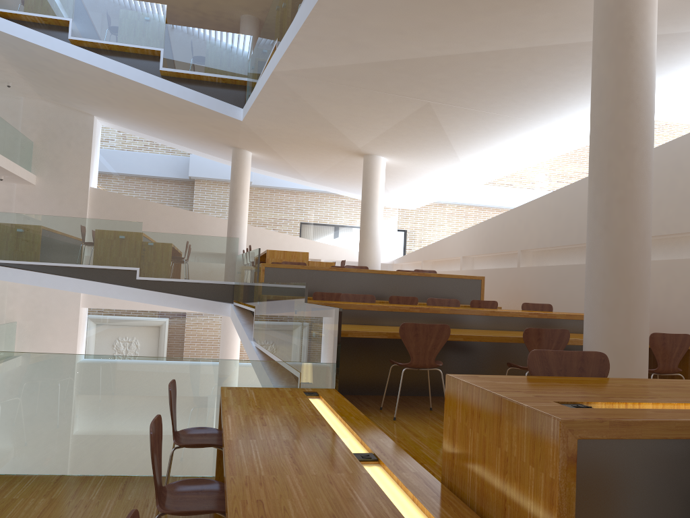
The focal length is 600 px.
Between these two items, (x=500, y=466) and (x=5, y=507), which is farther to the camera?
(x=5, y=507)

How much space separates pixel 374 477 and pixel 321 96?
662cm

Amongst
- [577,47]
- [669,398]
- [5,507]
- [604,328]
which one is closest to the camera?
[669,398]

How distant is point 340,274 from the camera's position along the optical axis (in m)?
8.11

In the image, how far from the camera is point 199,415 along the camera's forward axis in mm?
3940

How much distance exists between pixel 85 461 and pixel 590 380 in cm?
314

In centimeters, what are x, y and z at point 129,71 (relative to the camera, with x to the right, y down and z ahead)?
(-364, -317, 1010)

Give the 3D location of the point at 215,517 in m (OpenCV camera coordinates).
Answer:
(-0.70, 1.41, 3.26)

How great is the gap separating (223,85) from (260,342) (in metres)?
5.49

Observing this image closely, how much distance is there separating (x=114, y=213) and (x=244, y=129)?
196 inches

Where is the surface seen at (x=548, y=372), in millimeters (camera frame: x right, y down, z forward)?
(867, 483, 2542)

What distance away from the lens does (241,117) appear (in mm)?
10471

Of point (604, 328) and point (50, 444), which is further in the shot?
point (604, 328)

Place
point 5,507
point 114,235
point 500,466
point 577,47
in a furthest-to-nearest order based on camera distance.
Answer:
point 114,235 > point 577,47 > point 5,507 > point 500,466

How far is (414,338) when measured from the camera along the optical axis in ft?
14.1

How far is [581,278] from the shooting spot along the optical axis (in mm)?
7543

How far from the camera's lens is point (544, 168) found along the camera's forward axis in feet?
28.9

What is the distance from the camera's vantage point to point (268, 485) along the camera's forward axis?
2017mm

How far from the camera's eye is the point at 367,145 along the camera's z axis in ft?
34.7

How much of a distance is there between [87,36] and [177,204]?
5.30 m

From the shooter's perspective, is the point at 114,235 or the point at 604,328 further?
the point at 114,235

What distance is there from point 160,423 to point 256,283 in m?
5.32

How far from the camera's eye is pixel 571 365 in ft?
8.45
